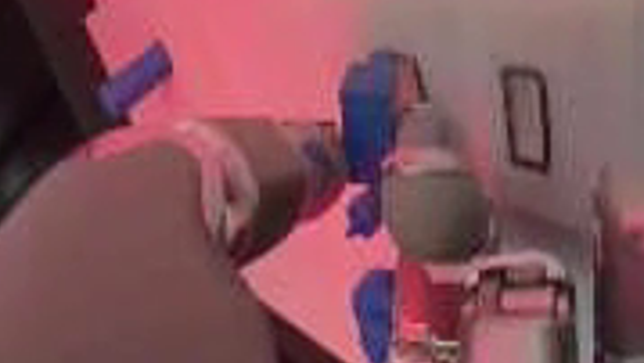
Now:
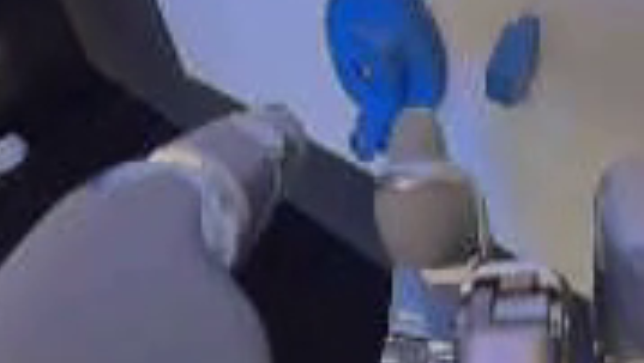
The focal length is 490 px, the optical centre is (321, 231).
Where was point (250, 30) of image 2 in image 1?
[281, 270]
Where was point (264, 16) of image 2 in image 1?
[294, 266]
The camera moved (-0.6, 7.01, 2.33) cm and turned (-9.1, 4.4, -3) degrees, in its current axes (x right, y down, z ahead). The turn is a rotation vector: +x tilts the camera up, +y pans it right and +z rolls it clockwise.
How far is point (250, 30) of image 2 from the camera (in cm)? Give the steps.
Match in image 1: (281, 270)
Lens distortion: too large to triangulate
Depth: about 30.2 cm
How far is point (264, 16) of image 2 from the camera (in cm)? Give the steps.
Match in image 1: (294, 266)
Lens distortion: too large to triangulate
Depth: about 28.0 cm
